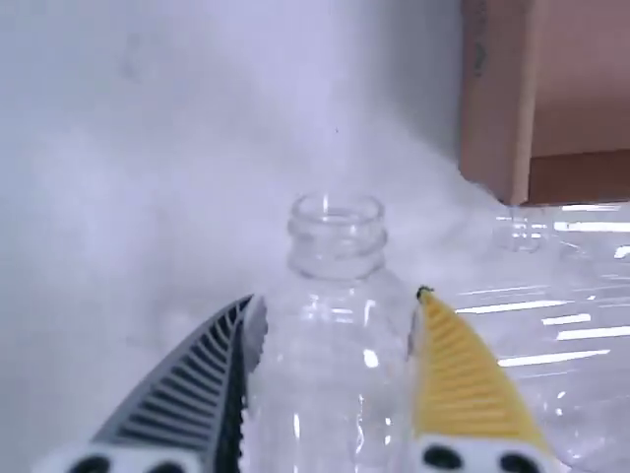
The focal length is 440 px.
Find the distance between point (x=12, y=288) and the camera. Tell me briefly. Around 19.9cm.
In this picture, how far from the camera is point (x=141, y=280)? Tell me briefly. Close to 19.8cm.
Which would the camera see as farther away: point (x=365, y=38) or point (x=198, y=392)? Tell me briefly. Point (x=365, y=38) lies farther out.
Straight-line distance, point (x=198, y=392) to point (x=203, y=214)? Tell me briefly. Approximately 10.9cm.
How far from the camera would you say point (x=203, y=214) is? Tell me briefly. The camera is 18.9cm from point (x=203, y=214).
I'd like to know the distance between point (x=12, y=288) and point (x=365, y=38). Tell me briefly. It comes to 18.5cm.
